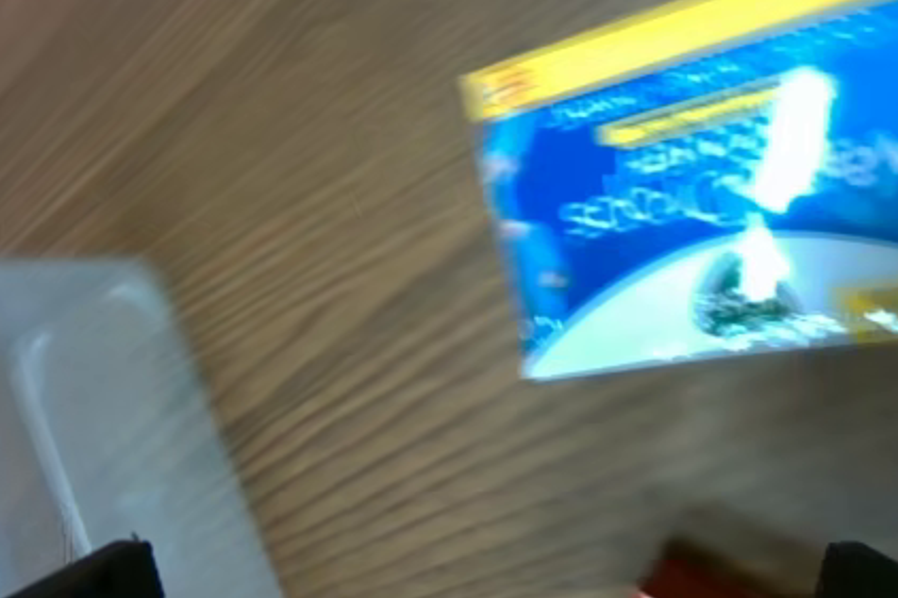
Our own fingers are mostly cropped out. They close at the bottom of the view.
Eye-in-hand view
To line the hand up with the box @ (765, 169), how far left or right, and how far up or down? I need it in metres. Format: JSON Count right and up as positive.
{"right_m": 0.062, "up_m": 0.040}
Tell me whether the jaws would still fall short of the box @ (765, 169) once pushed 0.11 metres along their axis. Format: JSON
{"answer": false}
